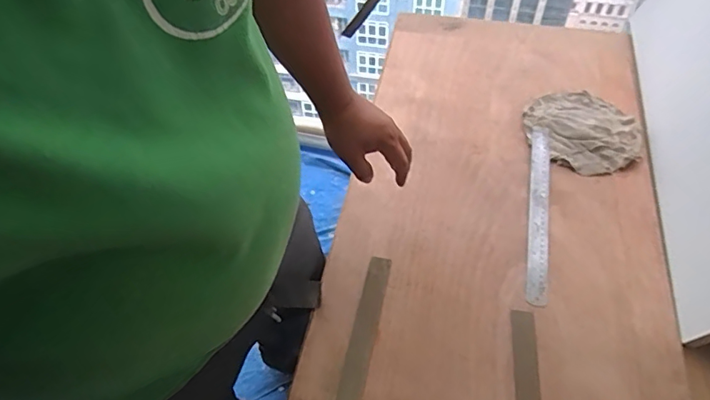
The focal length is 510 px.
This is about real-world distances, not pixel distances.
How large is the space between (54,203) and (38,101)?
0.116 ft

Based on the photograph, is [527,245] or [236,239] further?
[527,245]

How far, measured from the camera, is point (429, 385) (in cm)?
58.7

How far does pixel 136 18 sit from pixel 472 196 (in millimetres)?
615

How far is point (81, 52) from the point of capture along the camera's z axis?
18.8cm

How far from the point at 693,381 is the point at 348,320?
412 mm

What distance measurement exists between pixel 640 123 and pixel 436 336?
20.26 inches

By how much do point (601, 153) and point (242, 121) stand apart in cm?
67.5

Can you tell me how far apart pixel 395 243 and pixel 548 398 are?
26.9cm

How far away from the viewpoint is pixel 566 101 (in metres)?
0.87

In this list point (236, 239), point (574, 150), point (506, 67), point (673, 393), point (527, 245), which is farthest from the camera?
point (506, 67)

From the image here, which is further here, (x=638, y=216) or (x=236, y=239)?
(x=638, y=216)

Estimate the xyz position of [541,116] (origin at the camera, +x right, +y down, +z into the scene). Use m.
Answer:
(0.314, -0.141, 0.849)

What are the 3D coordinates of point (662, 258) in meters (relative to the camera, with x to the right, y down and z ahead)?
(0.415, 0.079, 0.682)

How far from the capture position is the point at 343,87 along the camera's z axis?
578 mm

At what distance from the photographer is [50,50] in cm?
17.7

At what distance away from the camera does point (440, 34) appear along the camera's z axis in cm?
102.4

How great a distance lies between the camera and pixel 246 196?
0.927ft

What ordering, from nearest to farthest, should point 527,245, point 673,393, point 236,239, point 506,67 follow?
point 236,239, point 673,393, point 527,245, point 506,67

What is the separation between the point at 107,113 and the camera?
199mm

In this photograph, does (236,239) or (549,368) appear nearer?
(236,239)

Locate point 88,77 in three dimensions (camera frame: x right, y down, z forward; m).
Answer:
(-0.101, -0.046, 0.191)

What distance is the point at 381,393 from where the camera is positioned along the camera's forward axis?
585 mm
